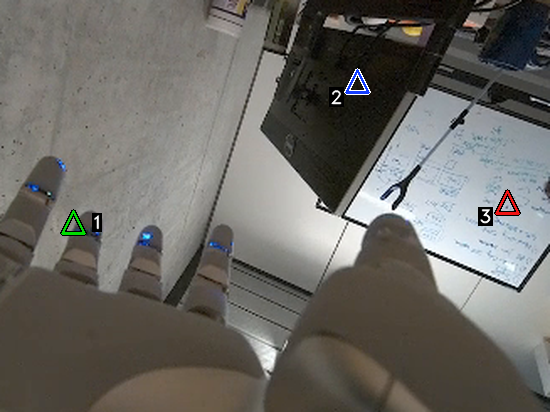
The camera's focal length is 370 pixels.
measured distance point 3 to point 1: 2172 millimetres.
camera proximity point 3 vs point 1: Point 1.
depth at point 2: 938 millimetres.
